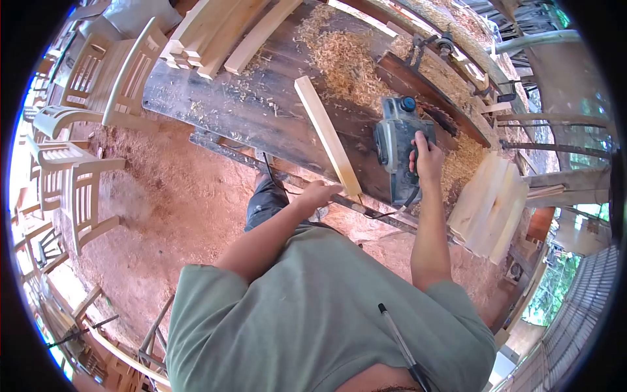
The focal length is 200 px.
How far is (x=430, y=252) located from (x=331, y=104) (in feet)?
1.605

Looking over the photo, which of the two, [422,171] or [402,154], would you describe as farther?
[402,154]

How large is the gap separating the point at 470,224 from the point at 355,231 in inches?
35.19

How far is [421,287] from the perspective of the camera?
0.369m

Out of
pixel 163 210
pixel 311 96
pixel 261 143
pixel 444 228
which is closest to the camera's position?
pixel 444 228

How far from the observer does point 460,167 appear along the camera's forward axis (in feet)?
2.203

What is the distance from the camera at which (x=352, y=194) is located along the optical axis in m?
0.576

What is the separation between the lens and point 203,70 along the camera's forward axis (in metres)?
0.433

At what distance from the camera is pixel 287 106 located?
54.2 cm

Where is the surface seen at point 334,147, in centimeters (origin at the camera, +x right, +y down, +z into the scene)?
(4.3, -13.8, 53.9)

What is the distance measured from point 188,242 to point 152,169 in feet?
1.987

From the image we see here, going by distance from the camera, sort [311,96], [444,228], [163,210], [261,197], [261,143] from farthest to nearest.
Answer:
[163,210] → [261,197] → [261,143] → [311,96] → [444,228]

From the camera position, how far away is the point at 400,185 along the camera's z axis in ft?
1.812

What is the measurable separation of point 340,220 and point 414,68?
3.489ft

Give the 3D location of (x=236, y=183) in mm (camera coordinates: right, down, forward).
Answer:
(-536, -92, 1237)

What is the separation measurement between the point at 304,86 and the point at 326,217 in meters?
0.991

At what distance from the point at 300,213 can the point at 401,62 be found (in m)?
0.549

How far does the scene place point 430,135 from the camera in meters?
0.488

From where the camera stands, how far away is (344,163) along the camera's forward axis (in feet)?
1.818

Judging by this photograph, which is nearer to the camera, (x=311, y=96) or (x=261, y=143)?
(x=311, y=96)

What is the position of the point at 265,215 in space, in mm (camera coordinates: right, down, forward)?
(-152, 51, 564)

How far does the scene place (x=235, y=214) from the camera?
128.0 cm

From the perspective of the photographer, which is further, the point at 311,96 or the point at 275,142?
the point at 275,142
